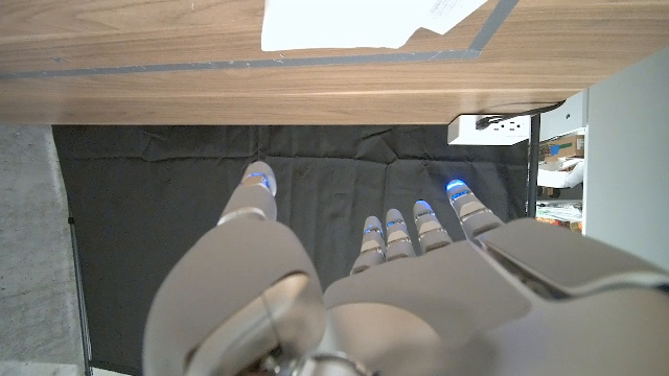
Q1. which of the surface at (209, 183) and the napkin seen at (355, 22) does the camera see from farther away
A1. the surface at (209, 183)

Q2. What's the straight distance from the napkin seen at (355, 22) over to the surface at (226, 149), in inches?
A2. 25.0 inches

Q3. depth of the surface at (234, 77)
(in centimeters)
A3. 38.4 centimeters

